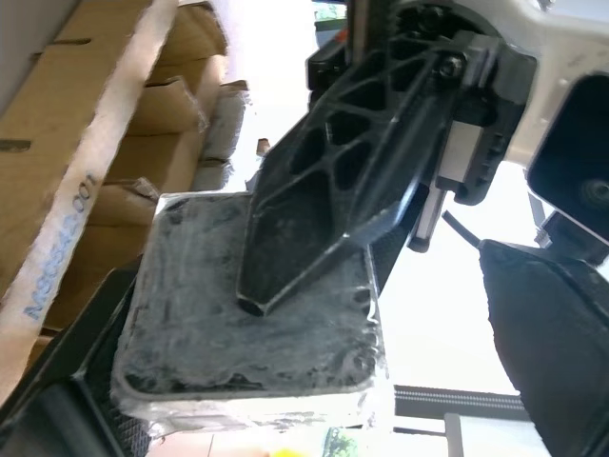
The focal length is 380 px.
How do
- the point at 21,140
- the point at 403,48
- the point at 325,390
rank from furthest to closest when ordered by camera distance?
the point at 21,140
the point at 403,48
the point at 325,390

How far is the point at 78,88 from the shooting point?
13.3 centimetres

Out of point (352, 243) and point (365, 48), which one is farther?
point (365, 48)

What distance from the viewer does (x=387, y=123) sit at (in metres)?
0.075

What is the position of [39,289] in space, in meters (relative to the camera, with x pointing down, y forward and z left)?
(0.018, 0.105, 0.073)

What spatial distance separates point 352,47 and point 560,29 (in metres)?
0.058

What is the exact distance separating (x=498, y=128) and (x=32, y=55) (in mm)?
155

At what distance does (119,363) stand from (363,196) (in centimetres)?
5.0

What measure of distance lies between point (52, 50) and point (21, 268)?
0.291 ft

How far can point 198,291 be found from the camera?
70mm

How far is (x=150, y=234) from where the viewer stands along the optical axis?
0.251 feet

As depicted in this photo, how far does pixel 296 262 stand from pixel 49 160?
0.324 ft

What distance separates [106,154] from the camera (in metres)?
0.131

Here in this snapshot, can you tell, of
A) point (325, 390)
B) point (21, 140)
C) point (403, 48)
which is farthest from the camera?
point (21, 140)

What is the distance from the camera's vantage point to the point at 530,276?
76 mm

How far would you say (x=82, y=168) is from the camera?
121mm

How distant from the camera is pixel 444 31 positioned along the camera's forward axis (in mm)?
100

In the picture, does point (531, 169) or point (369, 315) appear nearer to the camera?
point (369, 315)

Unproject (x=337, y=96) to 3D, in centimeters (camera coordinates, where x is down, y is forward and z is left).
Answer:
(-2.9, 8.2, -0.8)

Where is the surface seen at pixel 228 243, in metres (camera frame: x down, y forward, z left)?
(0.003, 0.075, 0.014)

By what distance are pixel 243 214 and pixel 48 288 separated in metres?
0.070

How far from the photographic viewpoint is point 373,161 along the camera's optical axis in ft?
0.234

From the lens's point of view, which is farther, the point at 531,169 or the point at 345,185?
the point at 531,169
